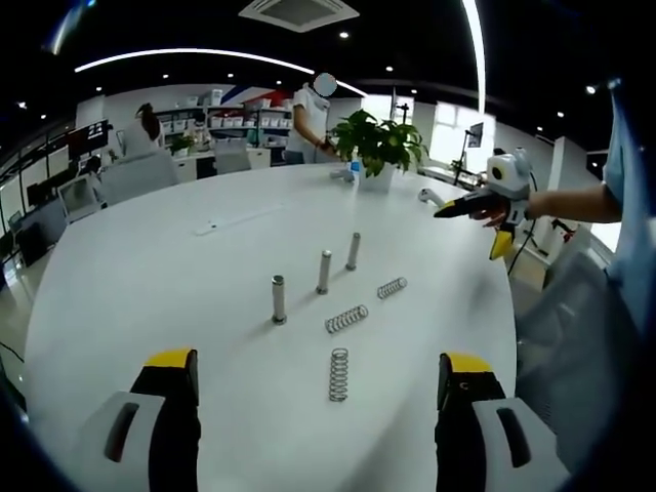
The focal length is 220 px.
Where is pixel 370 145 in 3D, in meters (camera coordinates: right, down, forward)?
(0.175, -0.404, 0.712)

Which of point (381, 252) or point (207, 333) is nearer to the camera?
point (207, 333)

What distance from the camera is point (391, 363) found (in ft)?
0.62

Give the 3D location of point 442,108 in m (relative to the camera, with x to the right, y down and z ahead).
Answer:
(3.080, -3.787, 4.001)

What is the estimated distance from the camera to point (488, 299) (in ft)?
0.93

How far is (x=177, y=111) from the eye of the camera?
3.56 metres

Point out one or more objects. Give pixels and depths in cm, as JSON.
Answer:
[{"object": "potted plant", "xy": [378, 144], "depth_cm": 71.2}, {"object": "pins", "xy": [324, 273], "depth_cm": 26.2}]

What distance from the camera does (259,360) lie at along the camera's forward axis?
7.20 inches

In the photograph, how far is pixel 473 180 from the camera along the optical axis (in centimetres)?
256.2

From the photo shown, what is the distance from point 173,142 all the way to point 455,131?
6.02m

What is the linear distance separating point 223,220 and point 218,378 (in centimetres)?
37.6

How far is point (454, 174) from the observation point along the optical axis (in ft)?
10.53

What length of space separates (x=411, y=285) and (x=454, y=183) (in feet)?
9.31

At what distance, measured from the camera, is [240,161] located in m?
2.17

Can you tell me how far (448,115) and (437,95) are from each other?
0.62 meters

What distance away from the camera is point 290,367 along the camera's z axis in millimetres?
181

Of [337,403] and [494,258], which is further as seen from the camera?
[494,258]

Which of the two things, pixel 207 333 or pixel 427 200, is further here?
pixel 427 200
